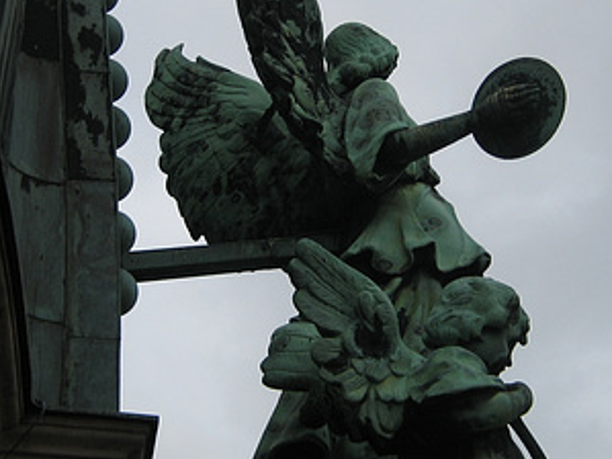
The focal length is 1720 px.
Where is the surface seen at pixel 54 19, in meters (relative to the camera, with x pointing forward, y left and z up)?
(8.83, 1.30, 1.08)

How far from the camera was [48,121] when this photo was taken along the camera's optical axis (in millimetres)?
8448

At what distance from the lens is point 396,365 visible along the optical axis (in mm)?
6998

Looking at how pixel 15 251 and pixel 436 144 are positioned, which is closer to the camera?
pixel 15 251

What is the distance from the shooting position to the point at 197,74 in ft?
31.7

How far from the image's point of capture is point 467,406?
6765 mm

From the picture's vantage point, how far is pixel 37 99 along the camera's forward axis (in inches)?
334

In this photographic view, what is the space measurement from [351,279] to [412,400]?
72 centimetres

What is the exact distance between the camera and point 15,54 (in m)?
8.49

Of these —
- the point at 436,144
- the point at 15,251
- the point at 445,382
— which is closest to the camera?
the point at 15,251

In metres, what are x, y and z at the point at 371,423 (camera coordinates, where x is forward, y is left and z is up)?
(6.88, -0.26, -0.77)

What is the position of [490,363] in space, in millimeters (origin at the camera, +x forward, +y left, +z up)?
(7021, -752, -547)

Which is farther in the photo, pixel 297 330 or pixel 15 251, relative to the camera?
pixel 297 330

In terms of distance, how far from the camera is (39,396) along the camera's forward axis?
741cm

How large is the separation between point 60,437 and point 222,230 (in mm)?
3094

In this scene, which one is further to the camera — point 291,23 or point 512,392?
point 291,23

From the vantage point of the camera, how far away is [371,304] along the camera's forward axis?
7146 mm

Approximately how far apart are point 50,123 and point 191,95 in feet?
4.38

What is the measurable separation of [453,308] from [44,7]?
3.02m

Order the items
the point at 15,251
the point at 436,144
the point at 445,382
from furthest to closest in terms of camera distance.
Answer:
the point at 436,144, the point at 445,382, the point at 15,251

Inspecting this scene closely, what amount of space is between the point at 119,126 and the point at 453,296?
99.2 inches

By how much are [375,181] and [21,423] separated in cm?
271

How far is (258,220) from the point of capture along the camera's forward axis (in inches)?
348
